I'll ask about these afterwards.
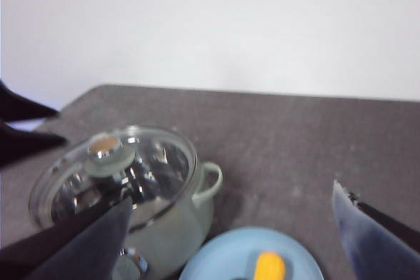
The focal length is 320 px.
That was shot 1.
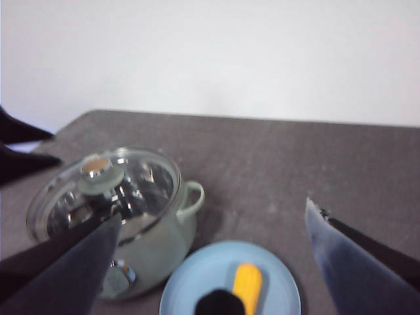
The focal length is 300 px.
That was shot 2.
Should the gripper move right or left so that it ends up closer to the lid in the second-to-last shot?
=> Left.
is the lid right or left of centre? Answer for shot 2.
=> Left.
